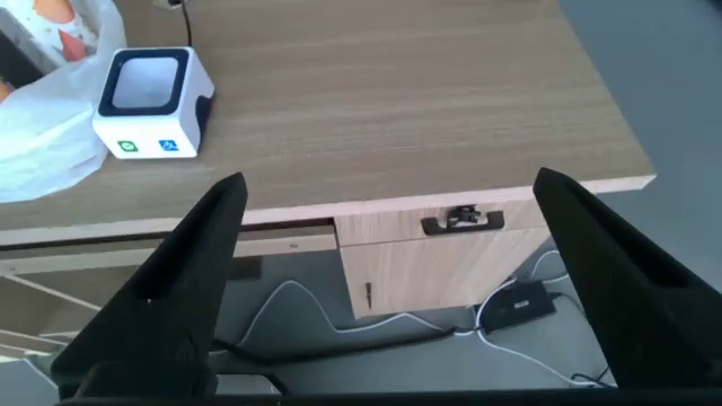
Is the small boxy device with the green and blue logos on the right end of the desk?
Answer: No, that device is on the left part of the desk, next to the plastic bag.
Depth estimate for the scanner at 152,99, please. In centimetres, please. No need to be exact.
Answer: 40cm.
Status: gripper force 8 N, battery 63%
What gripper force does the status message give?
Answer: 8 N
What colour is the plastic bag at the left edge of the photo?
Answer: The plastic bag is white.
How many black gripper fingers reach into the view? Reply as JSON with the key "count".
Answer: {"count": 2}
